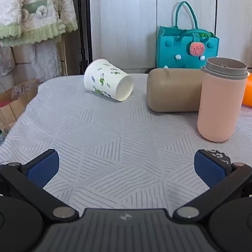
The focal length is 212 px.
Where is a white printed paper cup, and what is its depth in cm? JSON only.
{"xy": [108, 84], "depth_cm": 38.6}
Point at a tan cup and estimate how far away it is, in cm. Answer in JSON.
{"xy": [174, 93], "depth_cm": 33.2}
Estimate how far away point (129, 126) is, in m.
0.33
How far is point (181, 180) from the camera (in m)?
0.22
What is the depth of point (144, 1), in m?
0.99
